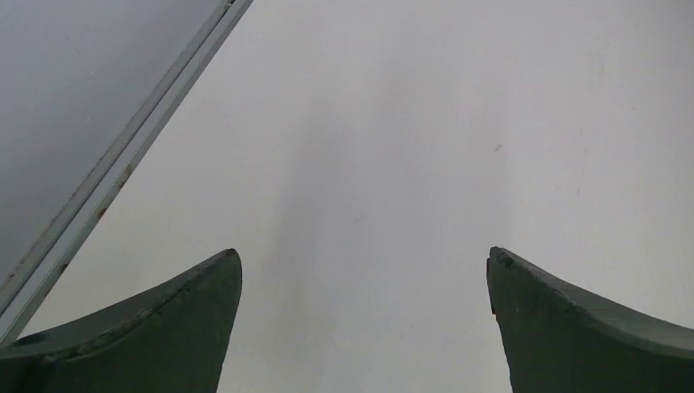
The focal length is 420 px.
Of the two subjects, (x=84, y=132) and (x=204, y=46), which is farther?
(x=204, y=46)

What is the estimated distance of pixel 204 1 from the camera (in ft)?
1.44

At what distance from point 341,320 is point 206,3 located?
363 millimetres

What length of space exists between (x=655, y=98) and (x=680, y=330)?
1.092 feet

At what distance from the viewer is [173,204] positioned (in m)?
0.29

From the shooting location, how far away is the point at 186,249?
268 mm

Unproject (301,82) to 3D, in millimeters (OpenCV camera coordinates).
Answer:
(-37, -93, 351)

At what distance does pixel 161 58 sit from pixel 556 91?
0.35 m

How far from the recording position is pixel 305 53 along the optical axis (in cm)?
37.2

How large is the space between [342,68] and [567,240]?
0.728ft

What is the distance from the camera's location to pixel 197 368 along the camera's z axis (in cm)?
10.8

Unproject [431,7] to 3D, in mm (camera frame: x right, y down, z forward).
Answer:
(82, -182, 405)

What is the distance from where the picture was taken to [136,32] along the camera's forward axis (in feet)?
1.20

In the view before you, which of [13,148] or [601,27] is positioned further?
[601,27]

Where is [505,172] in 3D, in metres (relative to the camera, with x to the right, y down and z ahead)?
(0.112, -0.017, 0.293)

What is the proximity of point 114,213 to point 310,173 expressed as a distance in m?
0.13

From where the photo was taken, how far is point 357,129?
320mm

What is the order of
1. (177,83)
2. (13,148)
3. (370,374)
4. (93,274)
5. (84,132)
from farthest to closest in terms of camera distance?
(177,83), (84,132), (13,148), (93,274), (370,374)

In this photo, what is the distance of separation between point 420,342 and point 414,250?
5.7 cm

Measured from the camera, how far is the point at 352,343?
23.1 centimetres

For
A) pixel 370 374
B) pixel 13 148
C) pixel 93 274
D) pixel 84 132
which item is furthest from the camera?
pixel 84 132

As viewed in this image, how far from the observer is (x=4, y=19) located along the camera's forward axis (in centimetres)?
26.5

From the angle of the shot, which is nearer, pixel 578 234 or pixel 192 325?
pixel 192 325
